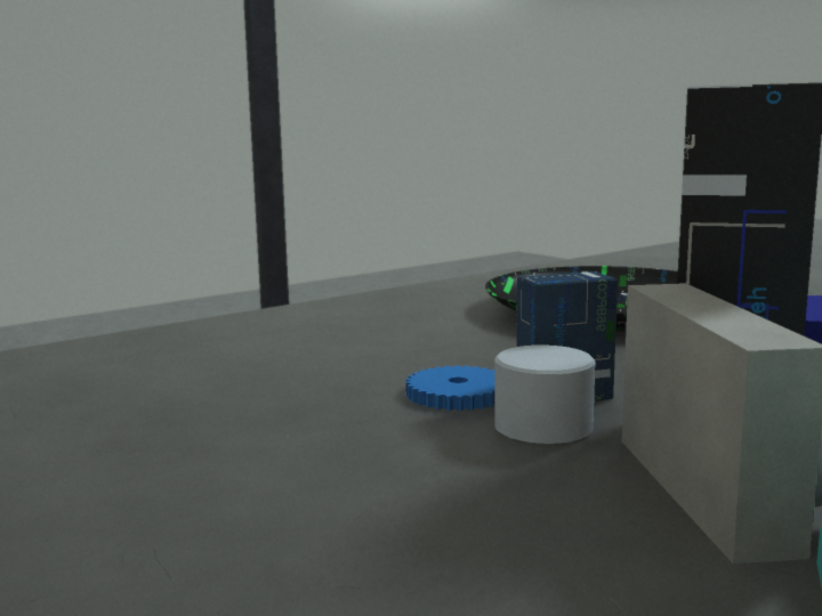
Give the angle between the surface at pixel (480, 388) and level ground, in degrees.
1
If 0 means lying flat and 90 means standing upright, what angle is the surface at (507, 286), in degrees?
34
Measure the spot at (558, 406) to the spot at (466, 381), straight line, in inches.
3.3
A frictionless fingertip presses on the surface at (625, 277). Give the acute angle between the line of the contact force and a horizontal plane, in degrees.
57
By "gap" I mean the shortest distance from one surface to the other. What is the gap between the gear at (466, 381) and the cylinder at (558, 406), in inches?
0.6
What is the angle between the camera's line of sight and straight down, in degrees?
78
